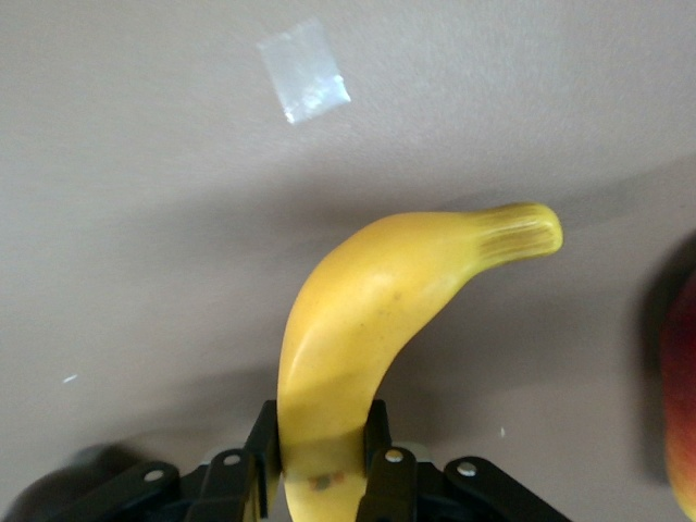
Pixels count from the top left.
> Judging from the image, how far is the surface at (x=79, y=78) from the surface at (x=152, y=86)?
About 26 millimetres.
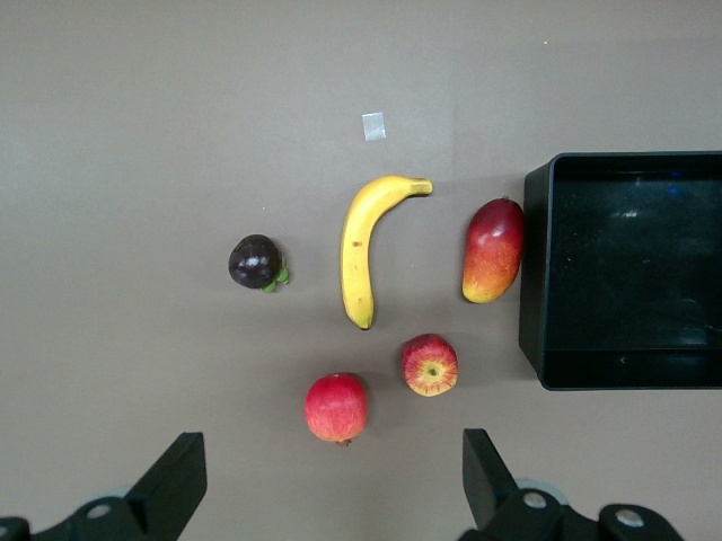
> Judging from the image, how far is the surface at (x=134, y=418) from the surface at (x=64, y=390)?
About 98 millimetres.
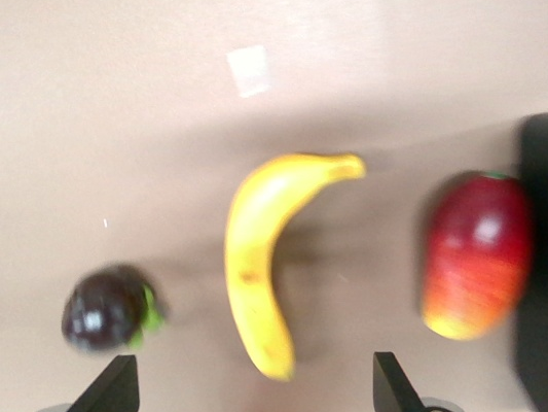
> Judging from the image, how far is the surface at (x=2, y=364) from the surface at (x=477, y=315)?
About 406 millimetres.
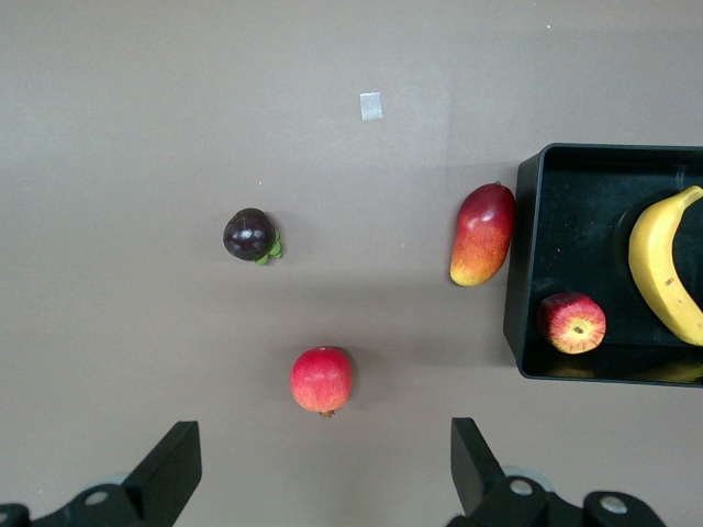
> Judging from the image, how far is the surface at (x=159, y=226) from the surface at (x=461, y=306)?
About 399 millimetres.
